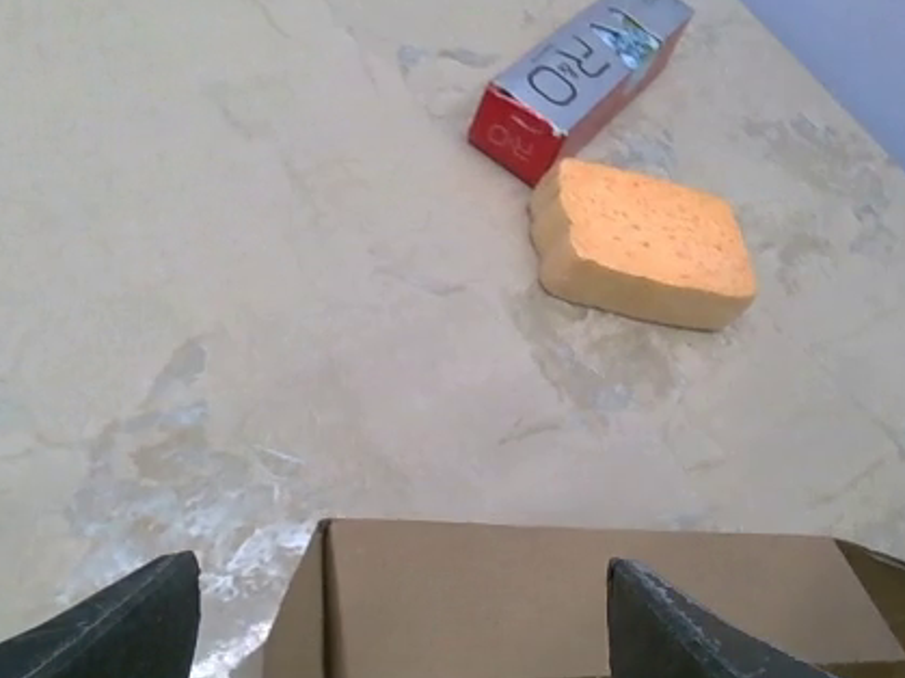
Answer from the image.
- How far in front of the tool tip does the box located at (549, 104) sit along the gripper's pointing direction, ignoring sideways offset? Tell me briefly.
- 32.8 centimetres forward.
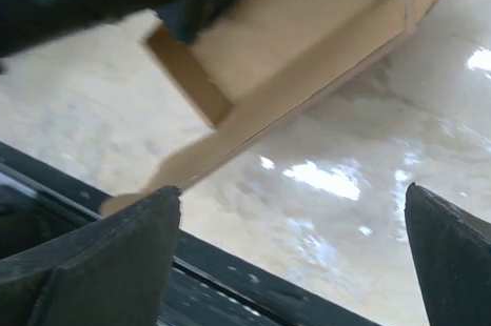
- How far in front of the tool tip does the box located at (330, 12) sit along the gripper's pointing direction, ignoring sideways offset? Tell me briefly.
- 22.0 centimetres forward.
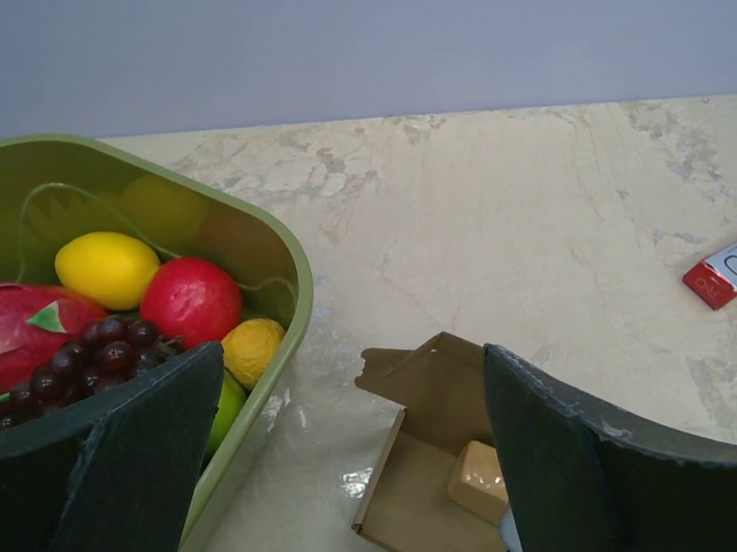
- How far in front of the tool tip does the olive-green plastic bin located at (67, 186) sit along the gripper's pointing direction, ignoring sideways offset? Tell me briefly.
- 22.1 centimetres forward.
